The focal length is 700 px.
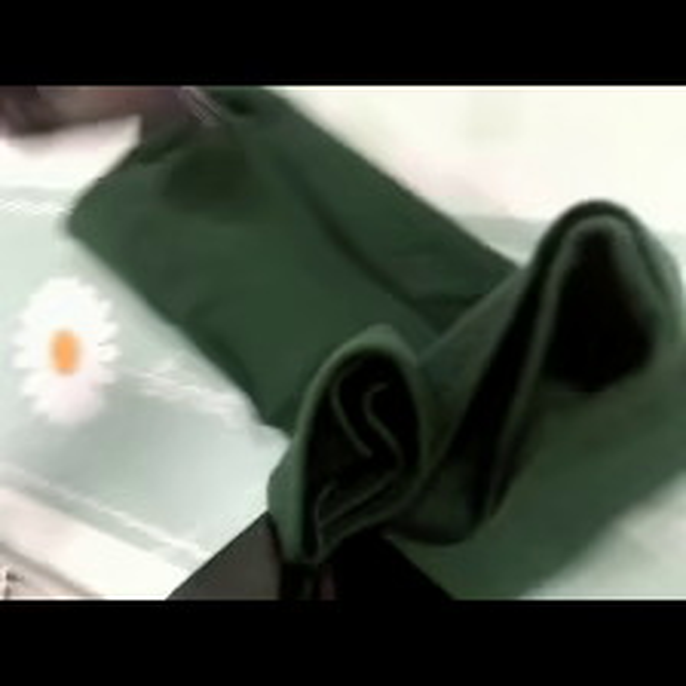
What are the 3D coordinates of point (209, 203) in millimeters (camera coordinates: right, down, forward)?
(-59, -120, 472)

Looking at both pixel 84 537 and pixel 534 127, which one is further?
pixel 84 537

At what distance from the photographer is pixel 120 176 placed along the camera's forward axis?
0.517 meters

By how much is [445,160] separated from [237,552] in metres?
0.318

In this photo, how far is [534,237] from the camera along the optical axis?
1.249 ft

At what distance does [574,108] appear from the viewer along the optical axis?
1.209 feet

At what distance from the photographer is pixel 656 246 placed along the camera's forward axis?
34.3 cm

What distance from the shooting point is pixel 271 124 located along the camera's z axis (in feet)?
1.486

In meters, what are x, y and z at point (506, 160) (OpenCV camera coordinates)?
(0.115, -0.122, 0.388)

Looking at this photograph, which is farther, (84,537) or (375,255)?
(84,537)

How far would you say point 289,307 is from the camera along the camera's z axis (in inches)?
17.04

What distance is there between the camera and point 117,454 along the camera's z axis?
549 mm

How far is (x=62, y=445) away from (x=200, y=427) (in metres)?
0.151

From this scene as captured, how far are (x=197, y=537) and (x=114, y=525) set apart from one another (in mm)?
86

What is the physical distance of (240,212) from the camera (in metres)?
0.458

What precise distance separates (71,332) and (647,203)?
427mm

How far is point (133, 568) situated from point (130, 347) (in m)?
0.170

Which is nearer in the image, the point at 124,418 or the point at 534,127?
the point at 534,127

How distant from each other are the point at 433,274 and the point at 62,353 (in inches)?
13.14

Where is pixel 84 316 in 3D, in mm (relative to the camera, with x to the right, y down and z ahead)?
(-173, -52, 568)

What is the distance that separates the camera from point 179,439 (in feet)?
1.686
